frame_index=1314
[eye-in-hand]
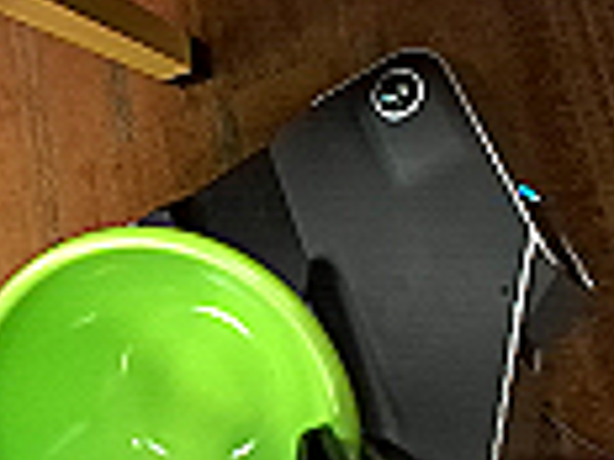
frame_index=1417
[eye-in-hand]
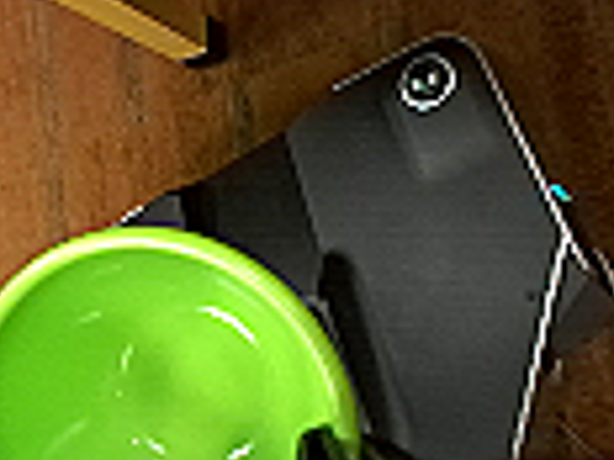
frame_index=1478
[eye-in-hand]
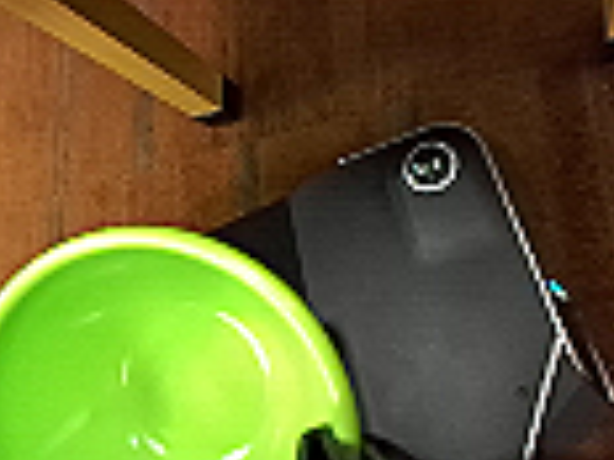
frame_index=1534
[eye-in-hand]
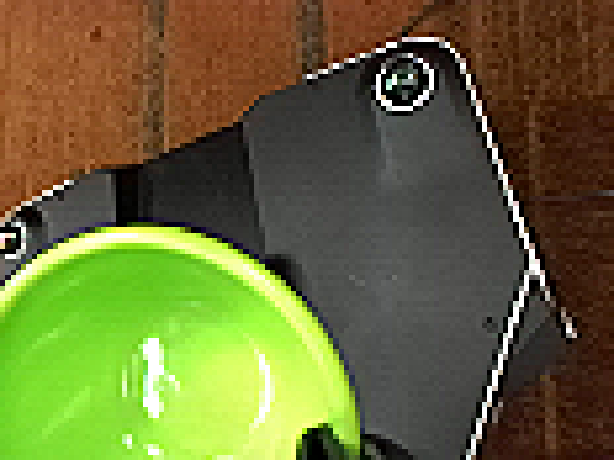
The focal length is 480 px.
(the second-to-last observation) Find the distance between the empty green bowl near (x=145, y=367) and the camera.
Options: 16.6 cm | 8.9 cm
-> 16.6 cm
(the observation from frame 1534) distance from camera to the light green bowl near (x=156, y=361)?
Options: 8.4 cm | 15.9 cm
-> 15.9 cm
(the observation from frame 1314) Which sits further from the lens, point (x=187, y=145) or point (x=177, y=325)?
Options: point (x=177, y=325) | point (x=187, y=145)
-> point (x=187, y=145)
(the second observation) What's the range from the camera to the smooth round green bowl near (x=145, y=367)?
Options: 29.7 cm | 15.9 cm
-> 15.9 cm
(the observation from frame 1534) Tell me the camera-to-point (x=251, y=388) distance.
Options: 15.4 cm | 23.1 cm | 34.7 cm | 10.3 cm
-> 15.4 cm
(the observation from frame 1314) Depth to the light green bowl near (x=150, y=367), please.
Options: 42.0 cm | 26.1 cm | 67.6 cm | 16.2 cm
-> 16.2 cm
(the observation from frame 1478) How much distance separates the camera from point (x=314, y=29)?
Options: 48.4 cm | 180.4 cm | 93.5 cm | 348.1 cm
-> 93.5 cm
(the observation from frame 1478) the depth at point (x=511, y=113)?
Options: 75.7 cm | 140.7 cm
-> 75.7 cm
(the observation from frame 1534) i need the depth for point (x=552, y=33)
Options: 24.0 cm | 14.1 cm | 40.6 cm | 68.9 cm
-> 68.9 cm
